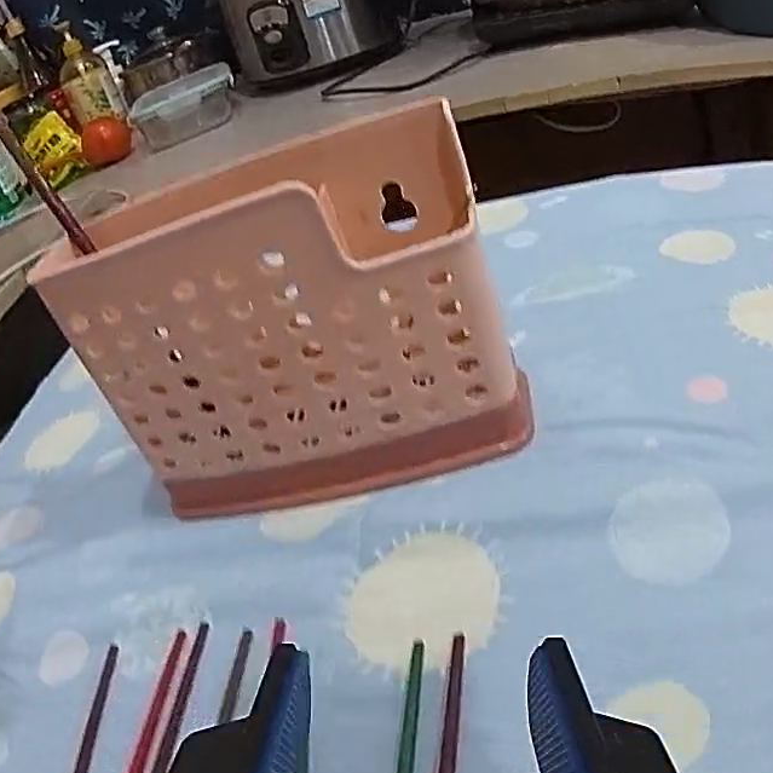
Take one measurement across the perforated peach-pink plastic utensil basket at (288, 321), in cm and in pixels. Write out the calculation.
Actual span ≈ 15.8 cm
Edge pixels: (232, 165), (329, 497)
Apparent span = √((329 − 232)² + (497 − 165)²) = 346 px
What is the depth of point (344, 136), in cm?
29.0
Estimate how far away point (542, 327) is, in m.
0.393
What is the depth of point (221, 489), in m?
0.352
